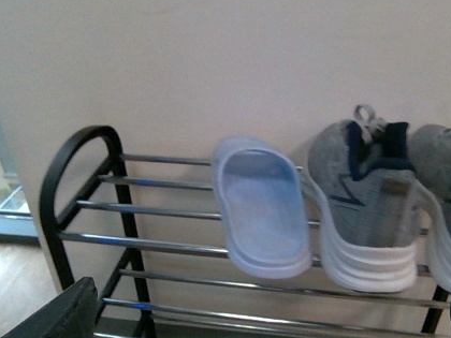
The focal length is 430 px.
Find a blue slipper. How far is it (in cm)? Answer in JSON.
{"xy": [263, 208], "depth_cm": 43.8}
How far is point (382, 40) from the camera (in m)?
0.500
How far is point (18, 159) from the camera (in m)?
0.625
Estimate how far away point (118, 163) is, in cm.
56.2
